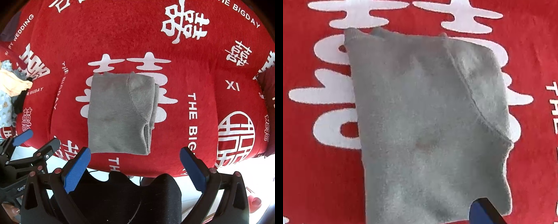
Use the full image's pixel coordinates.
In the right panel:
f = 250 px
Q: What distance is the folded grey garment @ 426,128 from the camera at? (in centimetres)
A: Close to 30.3 centimetres.
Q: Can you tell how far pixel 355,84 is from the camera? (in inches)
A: 12.3 inches.
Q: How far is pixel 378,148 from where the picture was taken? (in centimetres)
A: Estimated at 28.3 centimetres.
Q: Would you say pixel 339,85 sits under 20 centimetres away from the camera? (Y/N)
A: N
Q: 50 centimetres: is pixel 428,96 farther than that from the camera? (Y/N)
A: N
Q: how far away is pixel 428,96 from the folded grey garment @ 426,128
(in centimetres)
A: About 4.3 centimetres.
